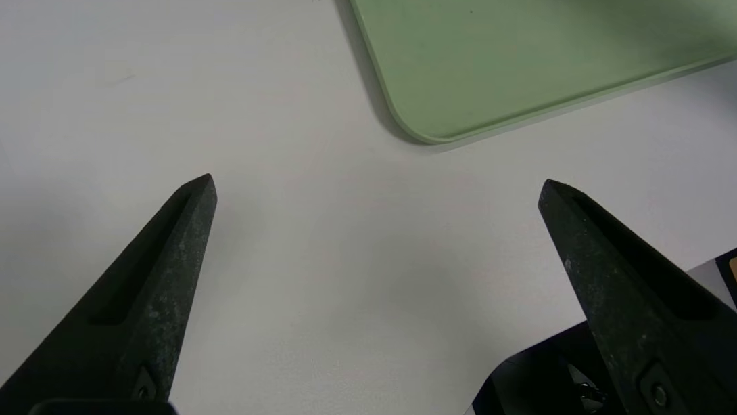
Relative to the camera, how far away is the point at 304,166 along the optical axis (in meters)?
0.265

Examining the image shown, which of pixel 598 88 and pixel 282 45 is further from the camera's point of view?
pixel 598 88

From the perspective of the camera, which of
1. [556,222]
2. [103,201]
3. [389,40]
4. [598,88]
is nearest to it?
[556,222]

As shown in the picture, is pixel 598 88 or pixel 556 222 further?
pixel 598 88

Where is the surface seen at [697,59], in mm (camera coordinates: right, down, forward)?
(264, -119, 363)

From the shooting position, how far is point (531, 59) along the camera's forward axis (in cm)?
32.0

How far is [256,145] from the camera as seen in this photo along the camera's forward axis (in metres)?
0.259

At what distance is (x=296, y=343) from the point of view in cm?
24.9

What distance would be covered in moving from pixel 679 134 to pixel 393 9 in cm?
24.3

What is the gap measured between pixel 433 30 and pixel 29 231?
274 millimetres

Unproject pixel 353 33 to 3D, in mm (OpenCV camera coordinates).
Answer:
(-10, -115, 286)

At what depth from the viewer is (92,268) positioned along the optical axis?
225 millimetres

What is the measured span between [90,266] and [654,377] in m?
0.248

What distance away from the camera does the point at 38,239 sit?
0.721 feet

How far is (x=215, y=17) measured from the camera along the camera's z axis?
26.2 cm

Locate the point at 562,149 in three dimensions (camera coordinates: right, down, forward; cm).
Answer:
(13.7, -4.1, 31.8)

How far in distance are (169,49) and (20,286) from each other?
0.154 m

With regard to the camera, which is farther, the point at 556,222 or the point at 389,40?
the point at 389,40

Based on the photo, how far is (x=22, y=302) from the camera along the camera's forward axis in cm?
21.4

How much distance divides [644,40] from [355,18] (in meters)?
0.233

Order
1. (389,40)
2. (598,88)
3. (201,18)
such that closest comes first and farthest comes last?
(201,18) → (389,40) → (598,88)

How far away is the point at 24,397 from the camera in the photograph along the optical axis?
0.196 feet

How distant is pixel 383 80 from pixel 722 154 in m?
0.285
